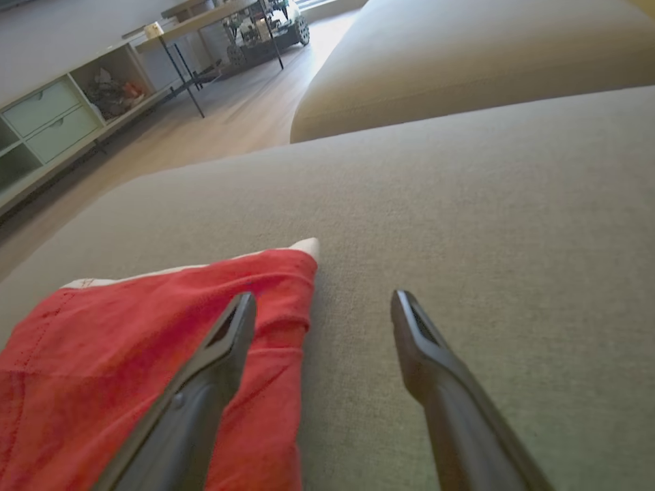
Q: does the spot at (358,126) exceed 1000 mm in distance from the camera
A: No
Q: Find the depth of the spot at (647,357).
A: 123 mm
Q: Compute the depth of the spot at (598,197) in camera coordinates.
A: 184 mm
Q: Please tell me the depth of the spot at (41,84) as seen from the camera.
A: 1632 mm
Q: For the spot at (607,254) and the spot at (11,189), which is farther from the camera?
A: The spot at (11,189)
